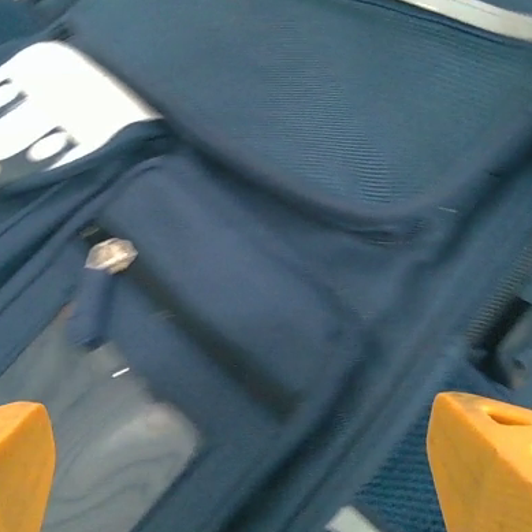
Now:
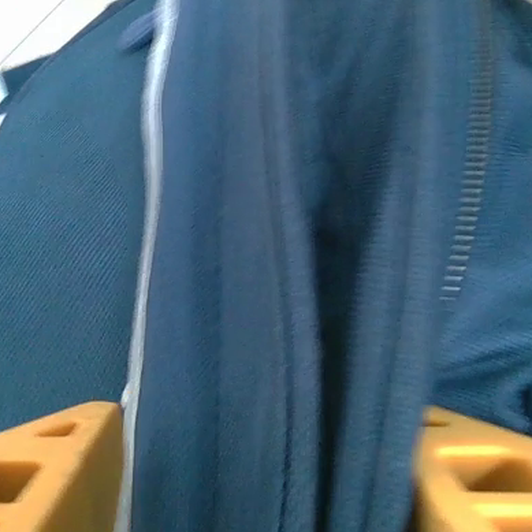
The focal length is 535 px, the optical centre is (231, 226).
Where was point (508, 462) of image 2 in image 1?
on the gripper
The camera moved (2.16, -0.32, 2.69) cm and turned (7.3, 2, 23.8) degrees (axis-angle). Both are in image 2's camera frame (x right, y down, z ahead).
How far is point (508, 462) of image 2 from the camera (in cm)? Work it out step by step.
Match in image 1: it moves with the camera, so can't triangulate
Depth ≈ 7.0 cm
